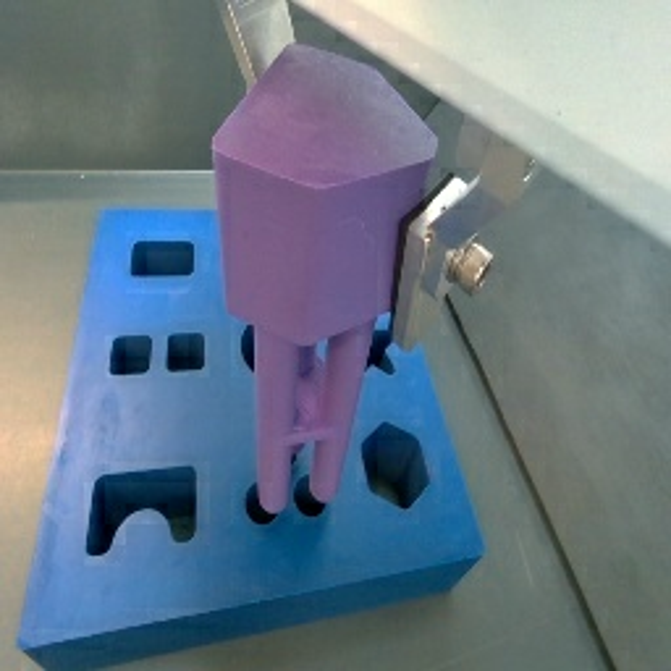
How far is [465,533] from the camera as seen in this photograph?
9.12 inches

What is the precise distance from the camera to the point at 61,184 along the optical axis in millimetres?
396

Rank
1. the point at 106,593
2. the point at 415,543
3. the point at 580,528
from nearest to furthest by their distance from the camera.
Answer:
the point at 106,593 → the point at 415,543 → the point at 580,528

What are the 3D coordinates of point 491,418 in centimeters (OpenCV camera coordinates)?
(13.7, 5.2, 34.1)

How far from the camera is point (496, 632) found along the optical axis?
25.5 cm

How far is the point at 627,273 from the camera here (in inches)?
12.06

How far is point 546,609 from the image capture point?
0.268m

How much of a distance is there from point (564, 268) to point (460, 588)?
0.211 meters

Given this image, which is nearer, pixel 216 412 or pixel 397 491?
pixel 216 412

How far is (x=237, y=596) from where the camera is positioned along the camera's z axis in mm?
195

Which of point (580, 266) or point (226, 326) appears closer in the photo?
point (226, 326)

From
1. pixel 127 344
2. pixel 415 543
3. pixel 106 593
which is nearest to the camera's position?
pixel 106 593

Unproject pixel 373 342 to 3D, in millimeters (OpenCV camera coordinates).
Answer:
(33, 4, 300)

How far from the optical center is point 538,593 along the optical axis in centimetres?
27.3

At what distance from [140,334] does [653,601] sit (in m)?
0.342

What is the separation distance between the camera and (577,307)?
0.322m

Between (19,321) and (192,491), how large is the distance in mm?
189

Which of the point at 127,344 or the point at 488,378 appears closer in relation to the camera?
the point at 127,344

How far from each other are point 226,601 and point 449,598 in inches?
5.79

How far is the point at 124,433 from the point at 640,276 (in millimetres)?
361

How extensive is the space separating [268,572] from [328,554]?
32 millimetres

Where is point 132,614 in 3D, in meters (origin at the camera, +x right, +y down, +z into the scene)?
(-0.089, 0.095, 0.184)

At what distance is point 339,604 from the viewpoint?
0.744 feet
